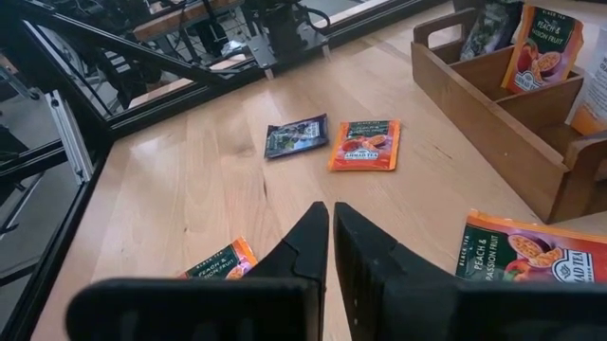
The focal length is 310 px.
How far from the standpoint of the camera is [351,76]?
448mm

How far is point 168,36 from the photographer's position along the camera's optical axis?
163.3 centimetres

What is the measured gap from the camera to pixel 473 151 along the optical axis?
0.269 m

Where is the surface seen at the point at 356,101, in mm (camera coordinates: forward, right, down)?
(392, 68, -85)

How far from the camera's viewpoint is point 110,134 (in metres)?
0.527

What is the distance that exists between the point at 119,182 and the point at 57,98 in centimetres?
17.7

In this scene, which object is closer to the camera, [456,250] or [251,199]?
[456,250]

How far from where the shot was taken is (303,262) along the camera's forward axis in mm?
65

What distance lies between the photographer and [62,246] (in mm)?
344

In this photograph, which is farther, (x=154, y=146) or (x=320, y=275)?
(x=154, y=146)

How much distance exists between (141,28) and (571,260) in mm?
1800

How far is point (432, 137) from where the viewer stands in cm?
29.8

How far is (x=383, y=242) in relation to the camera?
0.076 metres

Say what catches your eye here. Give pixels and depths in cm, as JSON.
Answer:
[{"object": "red-orange sachet", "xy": [541, 49], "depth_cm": 25.3}]

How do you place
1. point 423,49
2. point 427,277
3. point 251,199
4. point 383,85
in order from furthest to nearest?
point 383,85
point 423,49
point 251,199
point 427,277

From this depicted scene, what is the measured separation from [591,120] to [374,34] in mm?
387

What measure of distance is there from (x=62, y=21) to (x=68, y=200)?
0.248 m

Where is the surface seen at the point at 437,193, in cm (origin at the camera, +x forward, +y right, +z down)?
(24.7, 10.8, 2.0)
